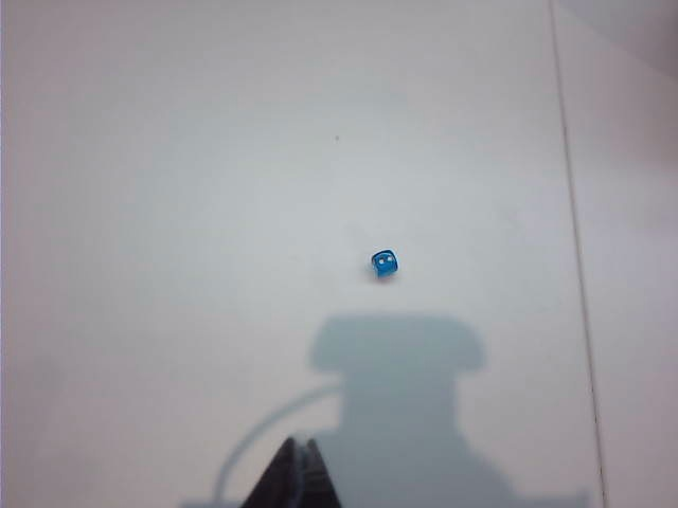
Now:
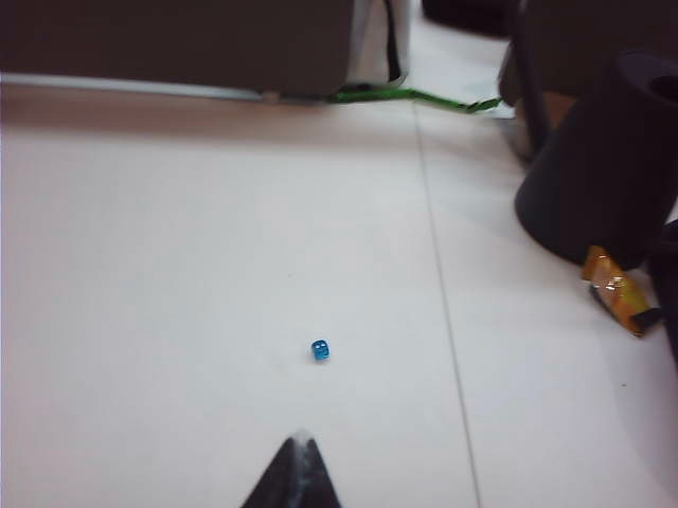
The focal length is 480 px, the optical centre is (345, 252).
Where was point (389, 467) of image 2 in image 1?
[480, 439]
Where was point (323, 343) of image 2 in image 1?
[389, 255]
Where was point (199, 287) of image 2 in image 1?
[206, 157]
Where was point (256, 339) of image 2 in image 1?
[292, 242]
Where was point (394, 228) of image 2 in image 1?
[496, 57]
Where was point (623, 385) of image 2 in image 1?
out of view
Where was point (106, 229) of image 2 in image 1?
[65, 58]
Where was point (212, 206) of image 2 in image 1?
[217, 18]
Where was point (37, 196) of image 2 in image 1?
out of view
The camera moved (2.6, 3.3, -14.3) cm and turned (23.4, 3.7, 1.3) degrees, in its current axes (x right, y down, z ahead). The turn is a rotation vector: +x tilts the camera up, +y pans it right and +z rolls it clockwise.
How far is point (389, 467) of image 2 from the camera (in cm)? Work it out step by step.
Match in image 1: (480, 439)
Lens distortion: small
Without the rotation = (480, 439) rotated by (-23.4, -3.7, -1.3) degrees = (490, 715)
Shift in y = 715 − 467 = 248 px
Pixels from centre = 715 − 252 = 463 px
Depth = (focal length × move down − pixels from centre × move ahead) ÷ shift = (480 × 3.3 − 463 × (-14.3)) ÷ 248 = (1584 − (-6620.9)) ÷ 248 = 8204.9 ÷ 248 = 33.1 cm
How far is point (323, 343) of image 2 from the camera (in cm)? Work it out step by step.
Match in image 1: (389, 255)
Lens distortion: small
Without the rotation = (389, 255) rotated by (-23.4, -3.7, -1.3) degrees = (362, 462)
Shift in y = 462 − 343 = 119 px
Pixels from centre = 462 − 252 = 210 px
Depth = (focal length × move down − pixels from centre × move ahead) ÷ shift = (480 × 3.3 − 210 × (-14.3)) ÷ 119 = (1584 − (-3003)) ÷ 119 = 4587 ÷ 119 = 38.5 cm
